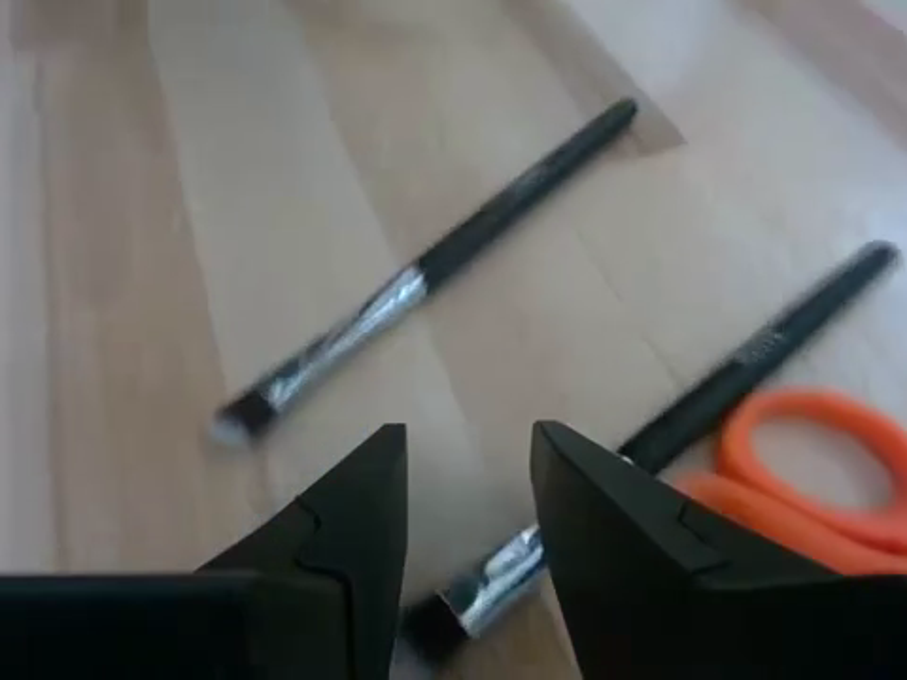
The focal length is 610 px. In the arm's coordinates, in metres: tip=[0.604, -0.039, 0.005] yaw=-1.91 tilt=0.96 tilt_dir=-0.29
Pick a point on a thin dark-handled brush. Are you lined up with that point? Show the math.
Thin dark-handled brush: at (703, 407)
Spot straight below the gripper: (479, 466)
Gap right in the image ≈ 0.043 m
Gap up in the image ≈ 0.010 m
Image right, in the arm's axes = (cos(yaw), sin(yaw)) = (cos(-1.91), sin(-1.91)) = (-0.333, -0.943)
Image up, in the arm's axes = (-sin(yaw), cos(yaw)) = (0.943, -0.333)
Move = gap right × image right + gap up × image up = 0.043 × (-0.333, -0.943) + 0.010 × (0.943, -0.333) = (-0.005, -0.044) m
New position = tip + move = (0.604, -0.039) + (-0.005, -0.044) = (0.599, -0.083) m
Distance to move = √((-0.005)² + (-0.044)²) = 0.044 m
Lined up (within 0.02 m)? 0.044 ≥ 0.02, so no
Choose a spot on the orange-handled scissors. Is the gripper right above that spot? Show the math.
Orange-handled scissors: at (845, 492)
Spot straight below the gripper: (479, 466)
Gap right in the image ≈ 0.066 m
Gap up in the image ≈ -0.005 m
Image right, in the arm's axes = (cos(yaw), sin(yaw)) = (cos(-1.91), sin(-1.91)) = (-0.333, -0.943)
Image up, in the arm's axes = (-sin(yaw), cos(yaw)) = (0.943, -0.333)
Move = gap right × image right + gap up × image up = 0.066 × (-0.333, -0.943) + (-0.005) × (0.943, -0.333) = (-0.027, -0.061) m
New position = tip + move = (0.604, -0.039) + (-0.027, -0.061) = (0.577, -0.100) m
Distance to move = √((-0.027)² + (-0.061)²) = 0.067 m
Lined up (within 0.02 m)? 0.067 ≥ 0.02, so no
